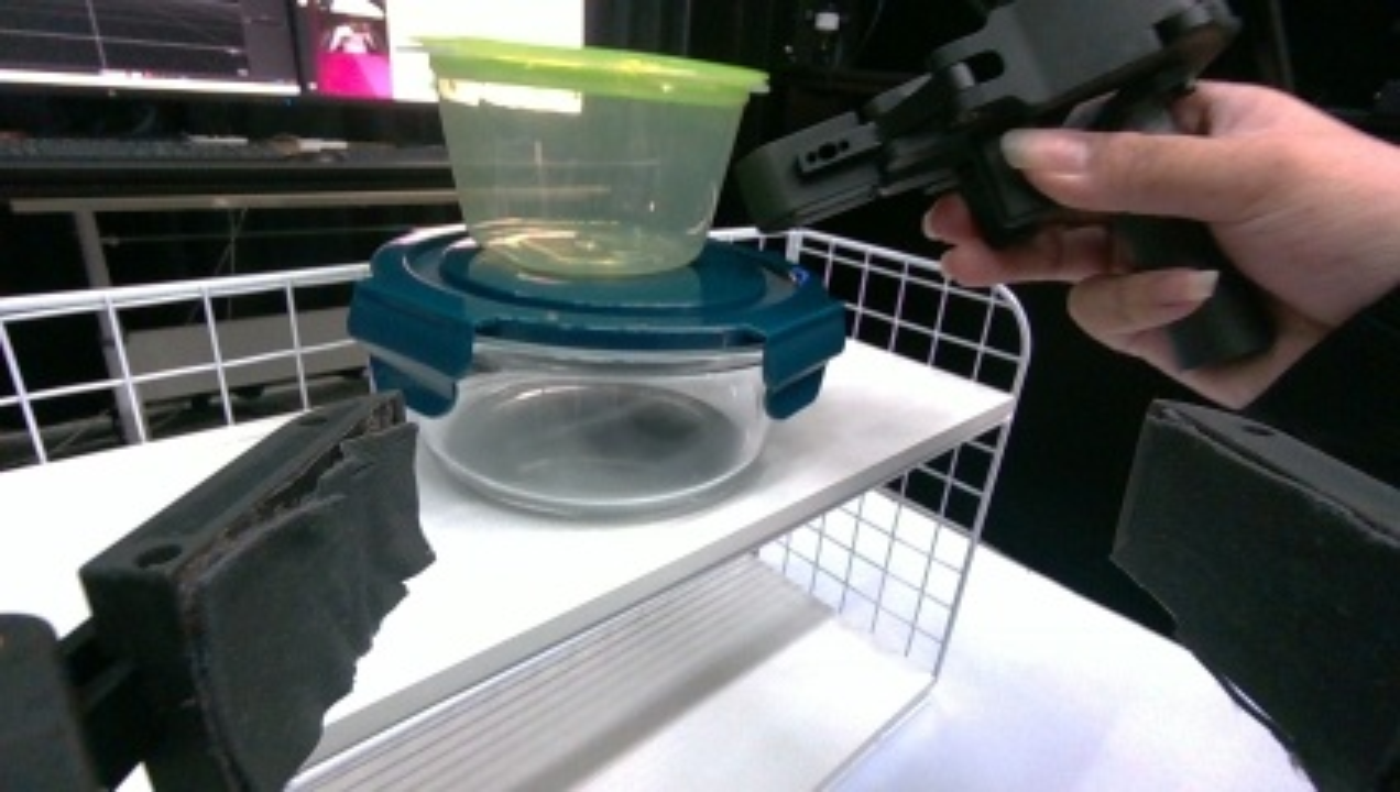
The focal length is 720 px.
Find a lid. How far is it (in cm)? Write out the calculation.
Position in the image: (741, 305)
Edge pixels: (351, 320), (843, 325)
Size in the image = √((843 − 351)² + (325 − 320)²) = 492 px
Actual size ≈ 14.4 cm
Depth = focal length × actual size / size in the image = 720 × 14.4 / 492 = 21.1 cm
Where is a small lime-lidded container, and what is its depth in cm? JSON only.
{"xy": [589, 130], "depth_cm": 20.2}
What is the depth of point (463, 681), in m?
0.17
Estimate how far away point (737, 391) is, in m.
0.20
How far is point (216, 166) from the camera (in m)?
1.03
